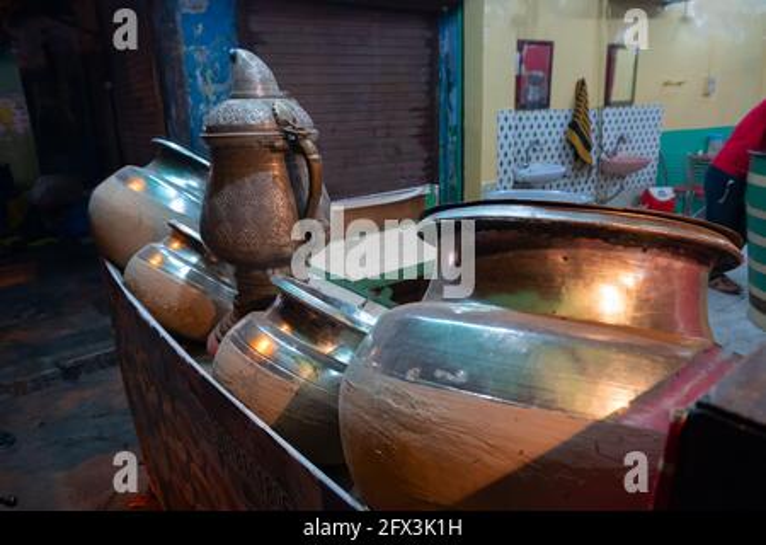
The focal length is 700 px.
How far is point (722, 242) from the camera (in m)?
1.05
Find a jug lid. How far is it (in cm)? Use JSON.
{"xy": [254, 103], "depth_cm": 159.7}
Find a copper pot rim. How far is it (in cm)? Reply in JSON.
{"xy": [611, 230], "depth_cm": 104.9}
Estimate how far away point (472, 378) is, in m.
0.98
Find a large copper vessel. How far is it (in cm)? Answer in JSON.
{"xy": [538, 363], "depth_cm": 96.7}
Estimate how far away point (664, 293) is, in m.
1.06
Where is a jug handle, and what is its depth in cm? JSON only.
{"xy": [312, 174], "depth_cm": 163.3}
